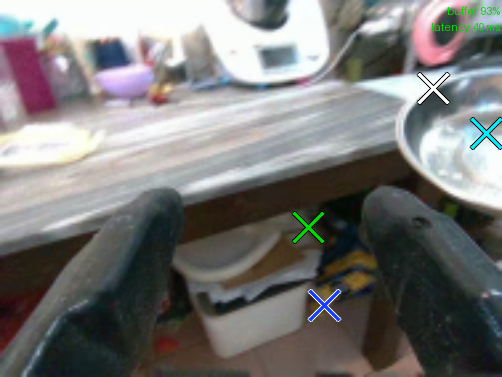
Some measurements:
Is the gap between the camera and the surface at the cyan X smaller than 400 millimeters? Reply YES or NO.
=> YES.
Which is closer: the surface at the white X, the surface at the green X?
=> surface at the white X
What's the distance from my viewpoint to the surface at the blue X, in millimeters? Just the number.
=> 995
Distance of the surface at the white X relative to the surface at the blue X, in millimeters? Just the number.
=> 884
